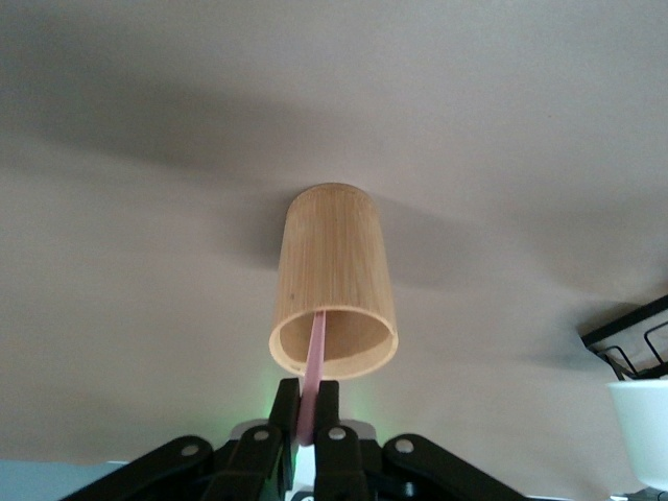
> The point at 27,375 from the point at 289,288, distance in cm?
48 cm
> If I'm looking through this camera, how far away is the point at 27,375 in cm?
52 cm
> At what distance from the camera does the point at 190,236 appear in cm?
36 cm
> Find the depth of the point at 615,150. (in cm)
30 cm
